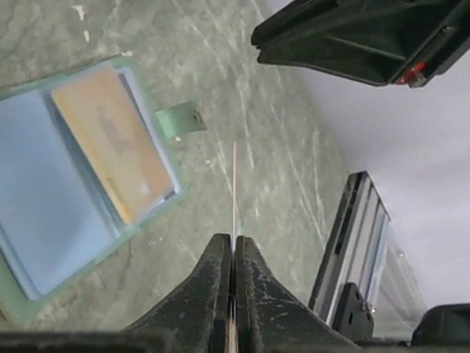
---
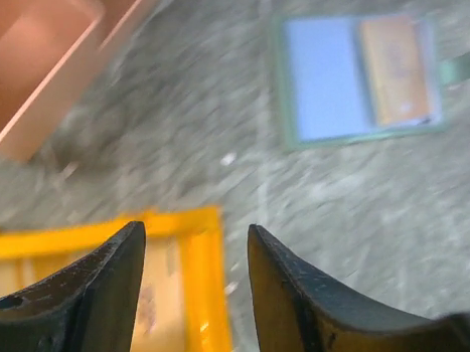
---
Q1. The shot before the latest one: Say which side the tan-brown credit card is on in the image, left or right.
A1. Left

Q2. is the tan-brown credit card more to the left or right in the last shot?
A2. Right

